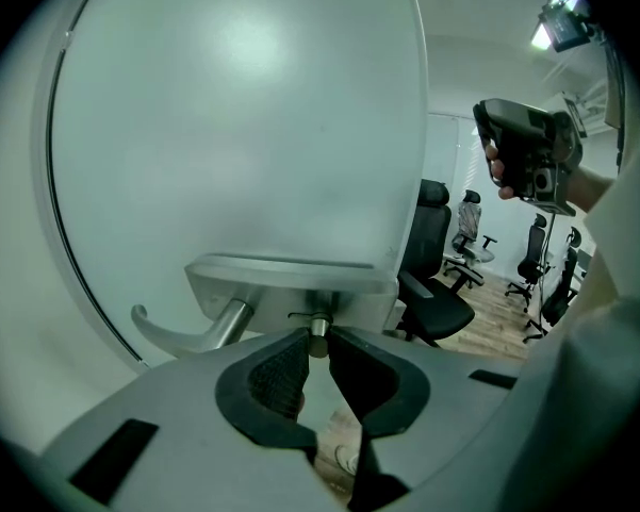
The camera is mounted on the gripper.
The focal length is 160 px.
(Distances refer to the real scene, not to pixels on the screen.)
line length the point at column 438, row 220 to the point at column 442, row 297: 51 centimetres.
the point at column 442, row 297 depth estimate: 90 centimetres.
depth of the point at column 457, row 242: 168 centimetres.
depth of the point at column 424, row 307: 84 centimetres.
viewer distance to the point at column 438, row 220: 92 centimetres.
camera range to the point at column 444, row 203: 89 centimetres.
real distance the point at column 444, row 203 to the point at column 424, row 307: 68 centimetres.
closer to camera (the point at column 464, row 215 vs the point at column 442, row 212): The point at column 442, row 212.
